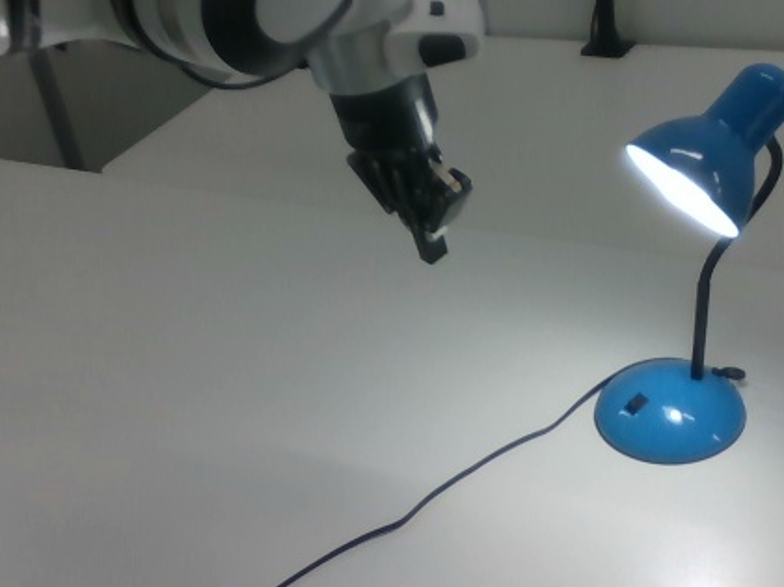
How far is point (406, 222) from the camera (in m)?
0.913
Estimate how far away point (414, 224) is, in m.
0.904
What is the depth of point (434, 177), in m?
0.852
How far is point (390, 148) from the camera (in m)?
0.832
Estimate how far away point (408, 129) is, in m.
0.828
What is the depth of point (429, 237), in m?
0.912
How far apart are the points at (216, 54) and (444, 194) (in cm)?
21.5
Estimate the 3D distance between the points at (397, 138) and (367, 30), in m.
0.091
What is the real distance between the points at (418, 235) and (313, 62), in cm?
18.0
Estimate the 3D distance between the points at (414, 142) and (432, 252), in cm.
11.8
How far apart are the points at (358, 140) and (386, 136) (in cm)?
2.3
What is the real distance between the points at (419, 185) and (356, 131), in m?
0.068
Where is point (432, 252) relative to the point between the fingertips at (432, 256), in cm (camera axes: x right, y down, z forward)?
0.0, -0.3, -1.8
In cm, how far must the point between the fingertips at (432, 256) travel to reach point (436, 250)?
2.0
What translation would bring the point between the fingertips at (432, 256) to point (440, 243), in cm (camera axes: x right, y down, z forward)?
0.6, -1.0, -1.9
